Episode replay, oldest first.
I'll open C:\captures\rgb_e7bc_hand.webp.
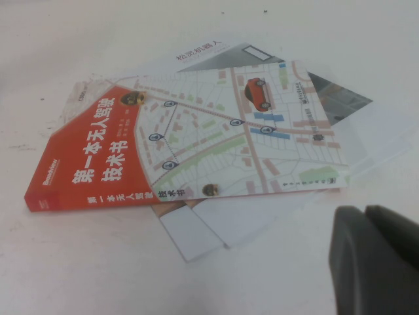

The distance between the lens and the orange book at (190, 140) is 33.8 cm.
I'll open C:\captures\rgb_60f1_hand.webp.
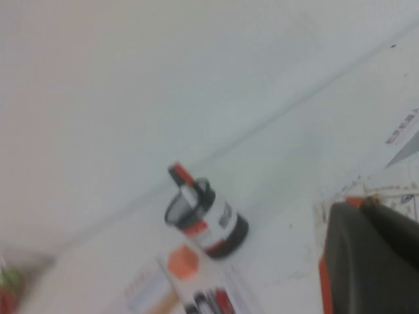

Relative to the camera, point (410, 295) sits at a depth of 6.9 cm.
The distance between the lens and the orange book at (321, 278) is 41.1 cm.
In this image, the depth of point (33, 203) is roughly 114.1 cm.
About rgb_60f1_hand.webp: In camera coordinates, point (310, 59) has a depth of 78.1 cm.
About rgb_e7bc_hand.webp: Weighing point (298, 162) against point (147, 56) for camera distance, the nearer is point (298, 162).
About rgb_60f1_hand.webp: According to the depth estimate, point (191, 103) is 86.9 cm from the camera.
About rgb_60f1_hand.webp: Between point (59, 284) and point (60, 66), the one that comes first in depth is point (60, 66).
